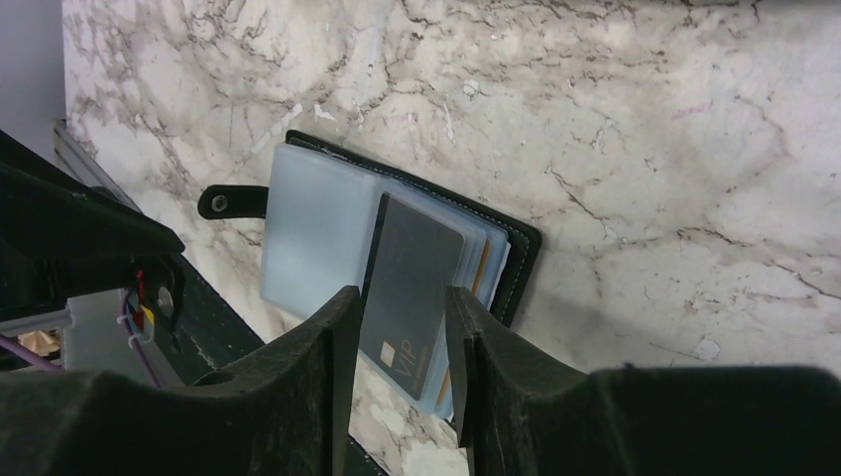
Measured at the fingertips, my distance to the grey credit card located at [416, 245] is 47 mm.
